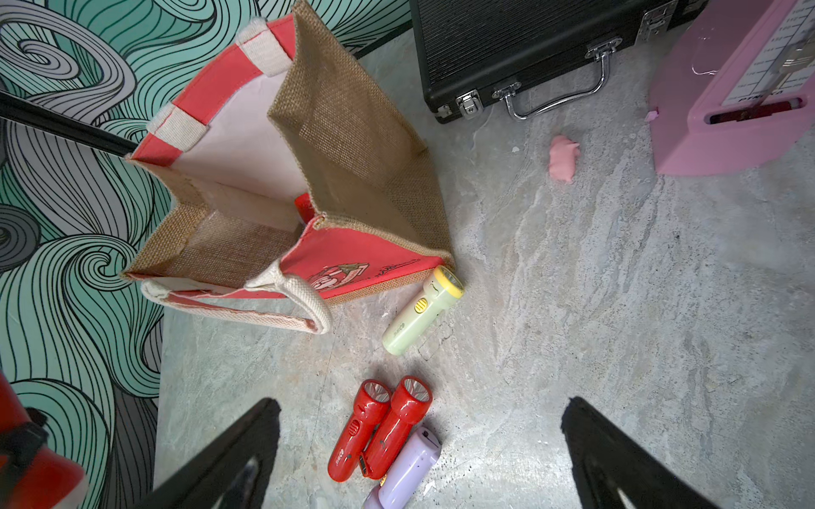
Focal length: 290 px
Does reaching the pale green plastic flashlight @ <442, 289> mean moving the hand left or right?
Right

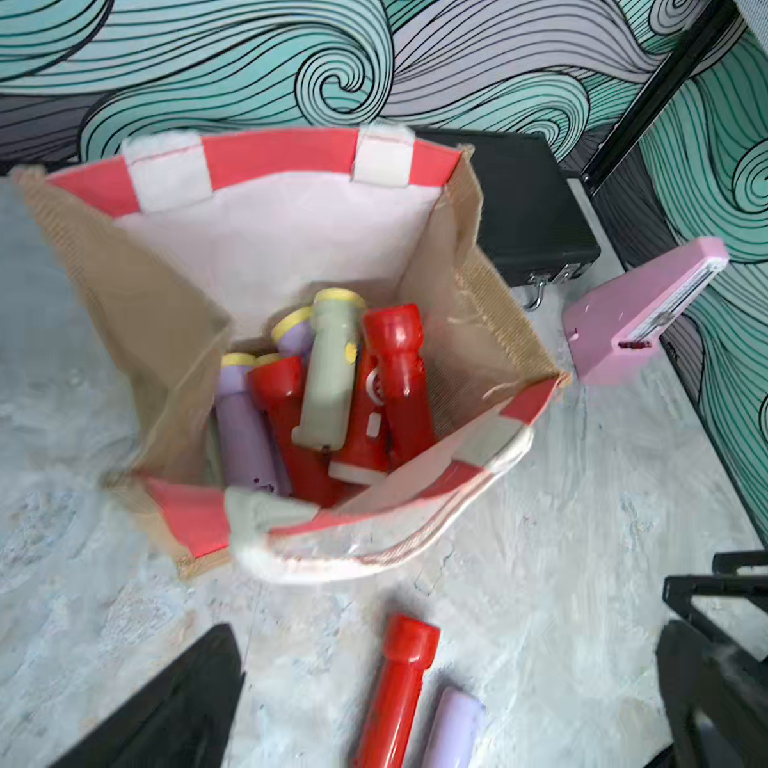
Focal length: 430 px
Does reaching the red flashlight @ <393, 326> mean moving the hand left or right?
Left

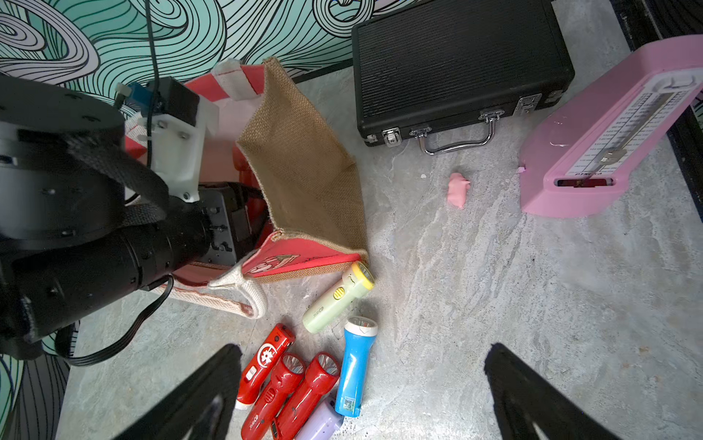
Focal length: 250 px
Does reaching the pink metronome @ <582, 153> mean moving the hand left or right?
Right

